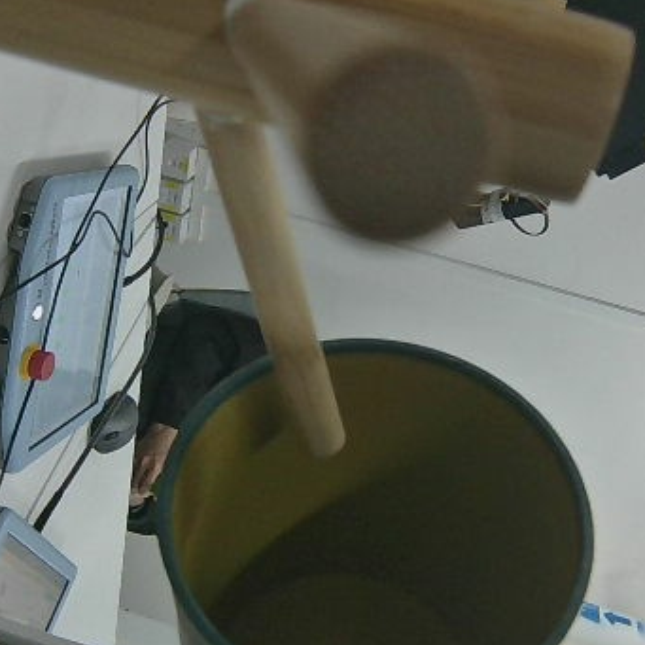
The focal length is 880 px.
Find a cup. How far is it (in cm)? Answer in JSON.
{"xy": [377, 596], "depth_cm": 20.9}
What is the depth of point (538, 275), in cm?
241.6
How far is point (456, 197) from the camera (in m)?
0.076
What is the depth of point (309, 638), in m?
0.201
